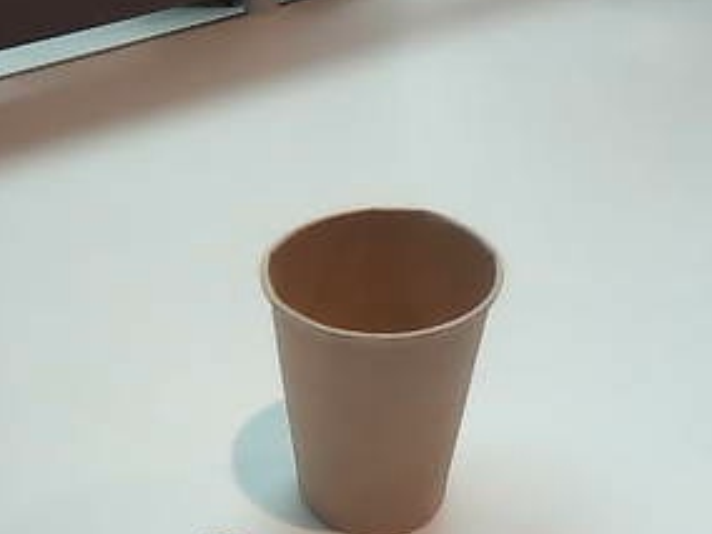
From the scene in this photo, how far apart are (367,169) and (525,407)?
0.653 ft

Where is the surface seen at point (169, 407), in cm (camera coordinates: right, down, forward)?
(-7.3, 5.5, 43.7)

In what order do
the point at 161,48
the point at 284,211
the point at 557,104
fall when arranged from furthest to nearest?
the point at 161,48 > the point at 557,104 > the point at 284,211

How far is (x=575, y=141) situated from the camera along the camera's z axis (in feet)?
2.062

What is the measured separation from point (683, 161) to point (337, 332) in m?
0.343

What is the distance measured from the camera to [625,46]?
73.9cm

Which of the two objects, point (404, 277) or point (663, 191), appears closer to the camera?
point (404, 277)

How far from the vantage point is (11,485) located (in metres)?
0.398

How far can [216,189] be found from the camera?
581 millimetres

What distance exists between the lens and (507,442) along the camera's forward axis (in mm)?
426

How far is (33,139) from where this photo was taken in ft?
2.051

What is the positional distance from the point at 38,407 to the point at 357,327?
134 millimetres

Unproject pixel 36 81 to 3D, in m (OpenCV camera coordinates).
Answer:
(-0.195, -0.113, 0.690)

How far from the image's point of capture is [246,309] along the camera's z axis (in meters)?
0.493

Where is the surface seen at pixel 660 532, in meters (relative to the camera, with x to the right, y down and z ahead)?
(0.102, 0.090, 0.389)

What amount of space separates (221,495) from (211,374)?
0.069m

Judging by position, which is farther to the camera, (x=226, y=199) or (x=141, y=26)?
(x=141, y=26)

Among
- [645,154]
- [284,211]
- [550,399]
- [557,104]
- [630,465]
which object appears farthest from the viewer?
[557,104]

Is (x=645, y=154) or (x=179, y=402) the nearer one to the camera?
(x=179, y=402)

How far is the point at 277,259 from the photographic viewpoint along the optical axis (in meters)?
0.362

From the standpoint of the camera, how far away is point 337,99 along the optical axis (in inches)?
26.45

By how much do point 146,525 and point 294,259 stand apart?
4.17 inches

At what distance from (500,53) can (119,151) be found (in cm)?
25.3
